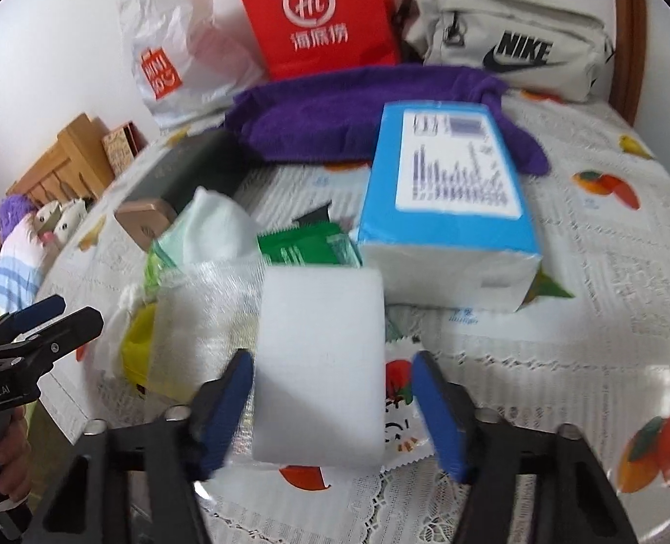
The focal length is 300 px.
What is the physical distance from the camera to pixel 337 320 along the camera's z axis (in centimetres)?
11.4

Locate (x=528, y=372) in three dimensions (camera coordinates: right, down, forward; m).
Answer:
(0.106, 0.054, 0.133)

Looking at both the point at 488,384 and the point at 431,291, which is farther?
the point at 431,291

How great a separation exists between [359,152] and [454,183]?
136 mm

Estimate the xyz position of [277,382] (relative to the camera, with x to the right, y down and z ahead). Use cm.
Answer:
(-2.1, 4.1, 10.4)

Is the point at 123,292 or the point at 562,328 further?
the point at 123,292

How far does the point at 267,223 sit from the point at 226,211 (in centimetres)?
7.0

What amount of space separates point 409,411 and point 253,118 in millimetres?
419

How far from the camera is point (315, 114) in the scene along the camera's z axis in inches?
13.91

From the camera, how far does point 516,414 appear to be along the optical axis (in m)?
0.122

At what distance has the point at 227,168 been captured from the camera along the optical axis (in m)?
0.266

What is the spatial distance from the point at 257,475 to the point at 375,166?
18.5 cm

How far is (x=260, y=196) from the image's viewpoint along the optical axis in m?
0.275

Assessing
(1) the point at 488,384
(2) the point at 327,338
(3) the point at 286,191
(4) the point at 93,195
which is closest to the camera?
(2) the point at 327,338

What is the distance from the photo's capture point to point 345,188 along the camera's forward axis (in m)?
0.253

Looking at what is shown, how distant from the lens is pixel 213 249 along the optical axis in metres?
0.168

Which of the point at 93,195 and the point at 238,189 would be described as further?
the point at 93,195

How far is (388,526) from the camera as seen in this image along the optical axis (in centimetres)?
10.4

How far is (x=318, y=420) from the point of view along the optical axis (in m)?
0.098

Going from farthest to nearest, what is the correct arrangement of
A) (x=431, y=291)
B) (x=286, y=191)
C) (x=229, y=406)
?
1. (x=286, y=191)
2. (x=431, y=291)
3. (x=229, y=406)

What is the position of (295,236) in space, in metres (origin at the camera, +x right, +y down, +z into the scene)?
(-0.024, -0.022, 0.185)

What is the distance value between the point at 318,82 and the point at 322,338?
41.5cm

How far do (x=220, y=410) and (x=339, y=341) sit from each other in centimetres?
5.1
